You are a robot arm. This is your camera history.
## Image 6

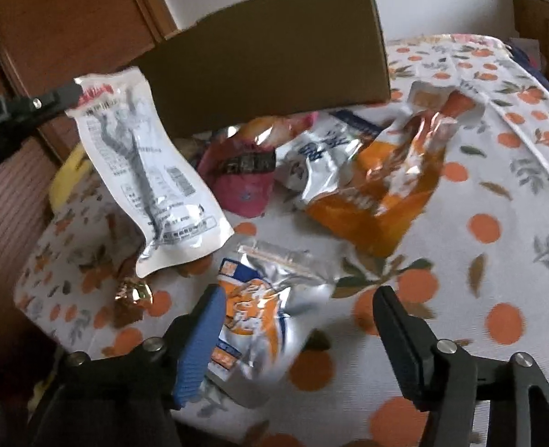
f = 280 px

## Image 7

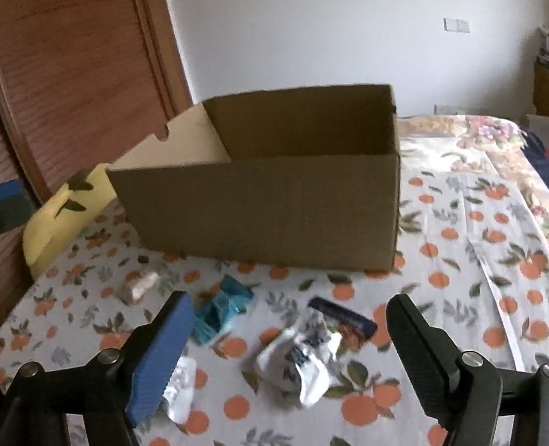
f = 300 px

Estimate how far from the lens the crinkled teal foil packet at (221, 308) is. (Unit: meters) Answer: approx. 0.262 m
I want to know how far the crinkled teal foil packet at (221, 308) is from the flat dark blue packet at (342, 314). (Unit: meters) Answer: approx. 0.106 m
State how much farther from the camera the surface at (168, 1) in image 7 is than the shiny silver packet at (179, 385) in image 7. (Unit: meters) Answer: approx. 1.472 m
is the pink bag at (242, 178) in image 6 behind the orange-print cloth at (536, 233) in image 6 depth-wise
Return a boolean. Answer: true
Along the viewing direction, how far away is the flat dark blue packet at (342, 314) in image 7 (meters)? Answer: approx. 0.232 m
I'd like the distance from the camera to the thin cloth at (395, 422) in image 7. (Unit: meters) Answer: approx. 0.163 m
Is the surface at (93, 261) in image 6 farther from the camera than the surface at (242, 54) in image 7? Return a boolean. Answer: false
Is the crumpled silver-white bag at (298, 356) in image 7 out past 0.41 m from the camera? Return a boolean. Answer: false
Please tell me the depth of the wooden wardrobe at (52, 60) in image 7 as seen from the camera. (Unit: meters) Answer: approx. 0.634 m
